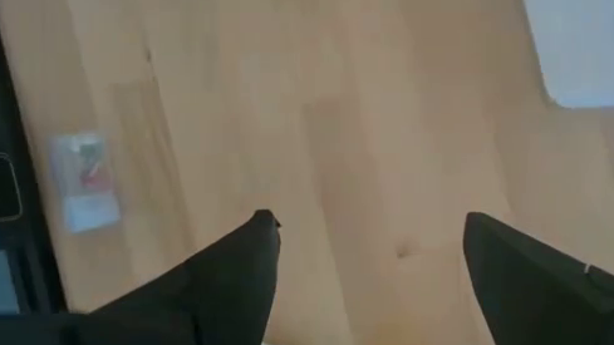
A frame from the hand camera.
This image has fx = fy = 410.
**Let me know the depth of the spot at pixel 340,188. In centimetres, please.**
Around 30.0 centimetres.

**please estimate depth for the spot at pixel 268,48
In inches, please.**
I'd say 11.7 inches.

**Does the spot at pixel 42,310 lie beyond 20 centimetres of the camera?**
Yes.

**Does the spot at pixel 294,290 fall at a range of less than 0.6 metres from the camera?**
Yes.

